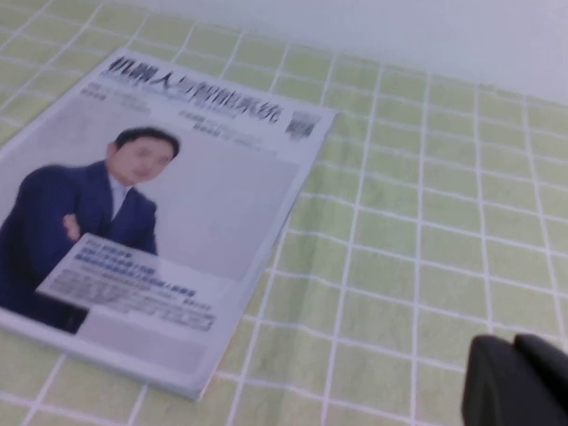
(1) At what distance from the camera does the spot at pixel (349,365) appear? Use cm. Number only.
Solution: 33.1
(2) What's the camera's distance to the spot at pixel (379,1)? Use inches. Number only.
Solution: 21.8
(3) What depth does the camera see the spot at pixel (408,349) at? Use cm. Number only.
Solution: 34.6
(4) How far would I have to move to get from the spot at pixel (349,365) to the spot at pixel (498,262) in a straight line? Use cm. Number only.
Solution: 15.3
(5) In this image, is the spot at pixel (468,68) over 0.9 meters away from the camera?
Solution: No
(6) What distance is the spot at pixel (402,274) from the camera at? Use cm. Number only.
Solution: 39.1
